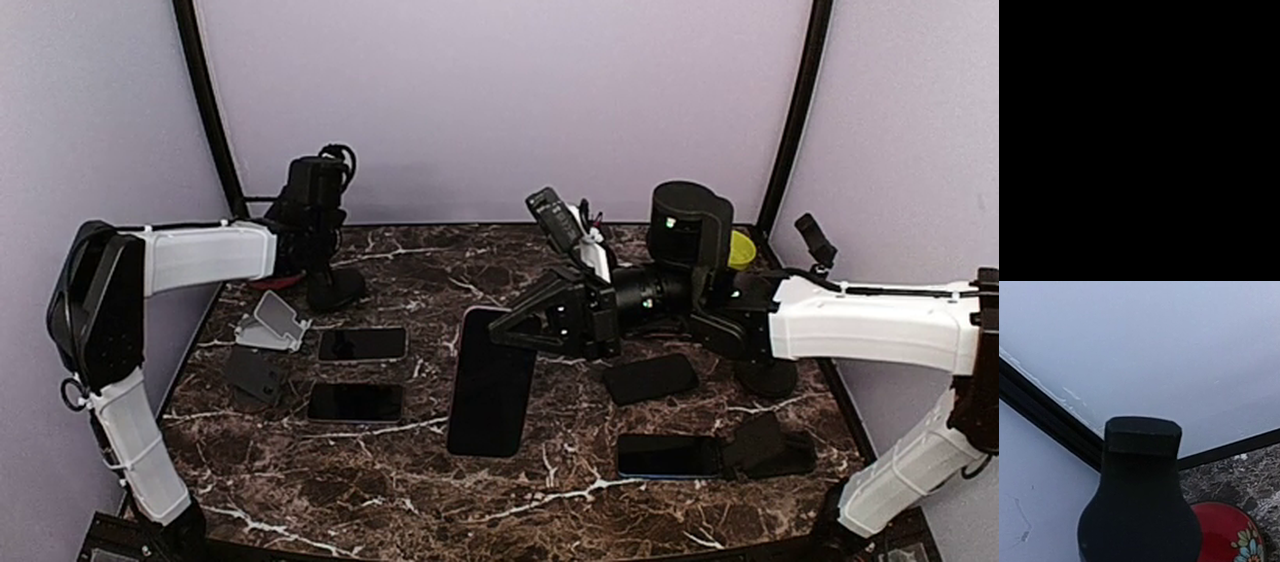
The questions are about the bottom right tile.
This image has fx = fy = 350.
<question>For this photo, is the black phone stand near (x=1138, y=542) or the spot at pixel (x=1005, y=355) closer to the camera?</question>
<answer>black phone stand near (x=1138, y=542)</answer>
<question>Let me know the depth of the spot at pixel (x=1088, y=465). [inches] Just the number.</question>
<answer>19.3</answer>
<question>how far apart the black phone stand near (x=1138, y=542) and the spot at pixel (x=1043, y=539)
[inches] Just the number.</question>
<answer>13.6</answer>
